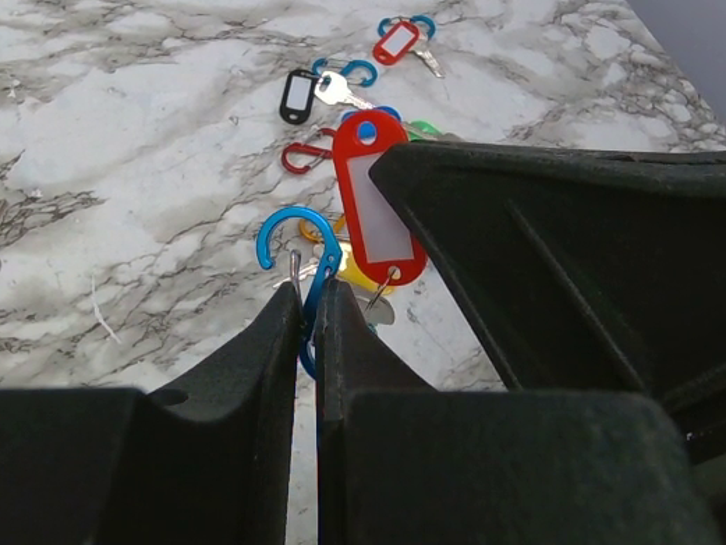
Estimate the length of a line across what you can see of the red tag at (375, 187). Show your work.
True span ~ 4.9 cm
Endpoints: (364, 110), (391, 285)
Span in pixels = sqrt((391 - 364)**2 + (285 - 110)**2) = 177 px
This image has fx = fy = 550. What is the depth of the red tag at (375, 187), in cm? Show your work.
Distance = focal length * true span / span in pixels = 550 * 4.9 / 177 = 15.2 cm
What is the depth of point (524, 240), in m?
0.123
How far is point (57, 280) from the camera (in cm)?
29.7
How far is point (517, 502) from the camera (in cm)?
2.9
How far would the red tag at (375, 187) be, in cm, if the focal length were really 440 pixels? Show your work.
Distance = focal length * true span / span in pixels = 440 * 4.9 / 177 = 12.2 cm
